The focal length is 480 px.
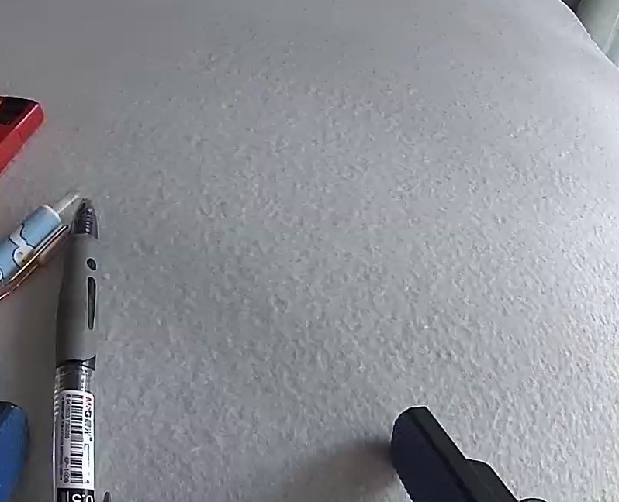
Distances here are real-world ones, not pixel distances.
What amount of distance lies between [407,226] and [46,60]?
175 mm

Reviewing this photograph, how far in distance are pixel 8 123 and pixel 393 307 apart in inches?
5.78

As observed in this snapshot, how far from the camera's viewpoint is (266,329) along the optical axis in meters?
0.129

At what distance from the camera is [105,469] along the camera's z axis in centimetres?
9.9

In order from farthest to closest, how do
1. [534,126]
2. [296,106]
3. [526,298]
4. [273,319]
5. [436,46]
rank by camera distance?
[436,46] → [534,126] → [296,106] → [526,298] → [273,319]

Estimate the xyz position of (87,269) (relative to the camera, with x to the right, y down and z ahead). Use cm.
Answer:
(-6.2, 0.5, 12.4)

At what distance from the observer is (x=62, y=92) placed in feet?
0.570

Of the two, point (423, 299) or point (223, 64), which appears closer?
point (423, 299)

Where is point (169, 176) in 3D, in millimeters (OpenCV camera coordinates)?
(-46, -26, 155)

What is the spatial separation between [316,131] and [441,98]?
7.3cm

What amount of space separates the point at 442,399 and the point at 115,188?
4.78 inches

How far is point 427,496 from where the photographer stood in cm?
9.2

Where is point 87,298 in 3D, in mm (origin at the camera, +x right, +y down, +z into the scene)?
(-60, 13, 119)

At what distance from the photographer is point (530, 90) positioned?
241 mm

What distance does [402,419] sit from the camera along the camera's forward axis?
110mm

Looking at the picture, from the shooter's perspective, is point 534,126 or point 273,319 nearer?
point 273,319

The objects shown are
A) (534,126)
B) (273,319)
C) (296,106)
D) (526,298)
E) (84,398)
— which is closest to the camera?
(84,398)

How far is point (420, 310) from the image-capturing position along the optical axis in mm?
143

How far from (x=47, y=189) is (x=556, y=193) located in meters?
0.204

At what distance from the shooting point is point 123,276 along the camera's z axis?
0.130 metres

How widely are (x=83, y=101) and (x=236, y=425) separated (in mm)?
141

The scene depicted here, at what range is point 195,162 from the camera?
0.527ft

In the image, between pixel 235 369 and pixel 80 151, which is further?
pixel 80 151
